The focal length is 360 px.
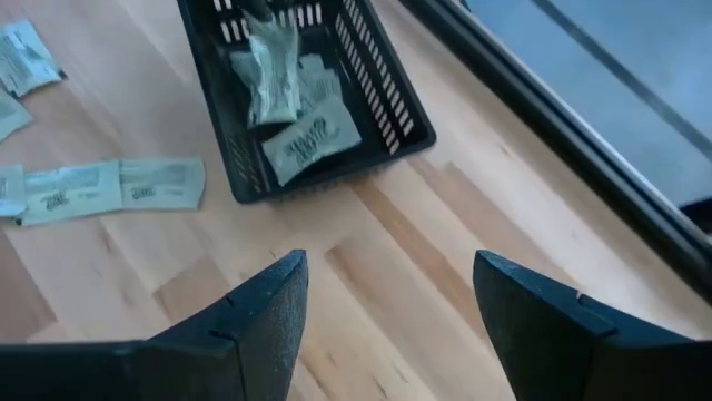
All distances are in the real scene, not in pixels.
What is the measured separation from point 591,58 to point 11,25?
1840mm

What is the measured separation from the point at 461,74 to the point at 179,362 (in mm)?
290

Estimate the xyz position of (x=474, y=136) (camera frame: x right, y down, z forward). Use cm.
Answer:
(8.4, -4.8, 27.0)

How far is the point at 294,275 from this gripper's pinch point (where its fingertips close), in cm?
3.4

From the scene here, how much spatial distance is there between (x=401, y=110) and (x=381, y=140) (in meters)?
0.03

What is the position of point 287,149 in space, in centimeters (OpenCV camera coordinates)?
(-4.9, -3.3, 23.6)

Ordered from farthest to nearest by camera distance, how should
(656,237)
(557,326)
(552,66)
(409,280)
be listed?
(552,66) → (656,237) → (409,280) → (557,326)

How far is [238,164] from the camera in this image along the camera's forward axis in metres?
0.19

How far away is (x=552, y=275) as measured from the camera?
0.789ft

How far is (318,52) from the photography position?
0.27 metres

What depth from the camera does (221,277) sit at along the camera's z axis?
0.707 feet

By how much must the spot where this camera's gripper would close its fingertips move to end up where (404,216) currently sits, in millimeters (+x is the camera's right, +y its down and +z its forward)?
(17, -8, 133)

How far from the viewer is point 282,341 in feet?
0.27

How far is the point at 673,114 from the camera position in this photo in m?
1.49

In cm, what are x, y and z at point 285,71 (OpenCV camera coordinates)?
(-5.3, -8.8, 24.6)

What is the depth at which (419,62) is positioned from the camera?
0.942ft

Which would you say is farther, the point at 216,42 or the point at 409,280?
the point at 216,42

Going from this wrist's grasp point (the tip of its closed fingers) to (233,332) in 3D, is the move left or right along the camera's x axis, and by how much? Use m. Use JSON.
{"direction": "left", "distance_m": 0.032}

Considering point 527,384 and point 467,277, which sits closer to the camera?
point 527,384

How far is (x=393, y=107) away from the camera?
0.754 feet

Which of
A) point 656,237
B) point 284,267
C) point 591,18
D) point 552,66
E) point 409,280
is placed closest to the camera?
point 284,267

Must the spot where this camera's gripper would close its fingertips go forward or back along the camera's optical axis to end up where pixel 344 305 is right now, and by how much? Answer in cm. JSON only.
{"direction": "forward", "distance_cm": 10.9}

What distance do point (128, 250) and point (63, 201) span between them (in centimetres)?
5.0

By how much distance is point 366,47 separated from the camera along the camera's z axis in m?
0.24

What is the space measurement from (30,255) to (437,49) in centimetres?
30.9

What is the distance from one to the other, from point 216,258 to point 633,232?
0.29 metres

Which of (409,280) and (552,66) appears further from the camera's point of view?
(552,66)
